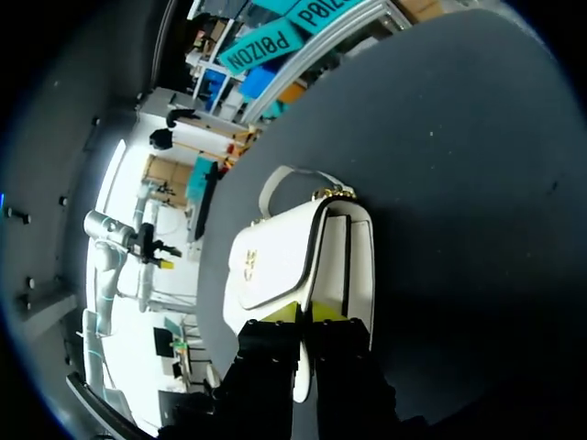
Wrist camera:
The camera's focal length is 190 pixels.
How far does the surface at (374, 258) lie from the point of view of this shot (cm)? 13.3 centimeters
Which one is farther, camera-wise: the surface at (439, 253) or the surface at (197, 104)? the surface at (197, 104)
Is the distance from the camera to the surface at (305, 199) smaller than the distance from the camera to the surface at (318, 211)? Reply YES or NO. NO
How far from the camera would you say the surface at (233, 98) is (cm)? 259.5 centimeters
The surface at (206, 322): more than 100 centimeters from the lens or not? Reply YES or NO. NO
